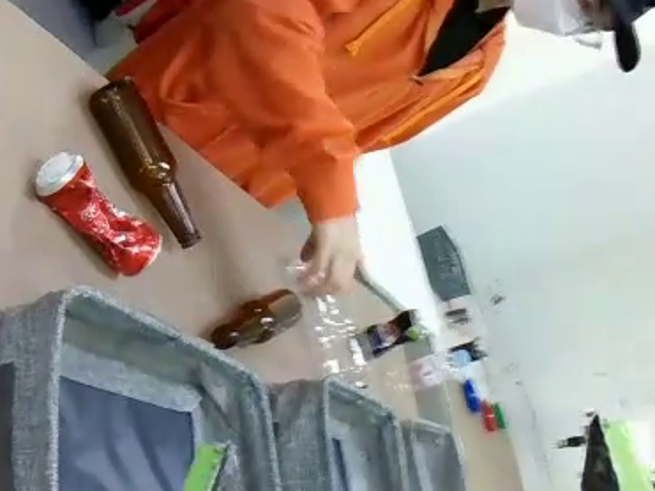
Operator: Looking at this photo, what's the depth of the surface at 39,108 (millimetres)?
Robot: It's about 582 mm away.
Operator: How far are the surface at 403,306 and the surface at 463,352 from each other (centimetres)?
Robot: About 79.1 cm apart.
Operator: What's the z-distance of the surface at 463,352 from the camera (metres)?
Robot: The camera is 2.267 m from the surface at 463,352.
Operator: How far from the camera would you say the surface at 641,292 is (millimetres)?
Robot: The surface at 641,292 sits about 3756 mm away.
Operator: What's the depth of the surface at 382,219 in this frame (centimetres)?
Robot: Estimated at 169.6 cm.
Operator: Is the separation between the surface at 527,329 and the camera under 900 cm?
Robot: yep
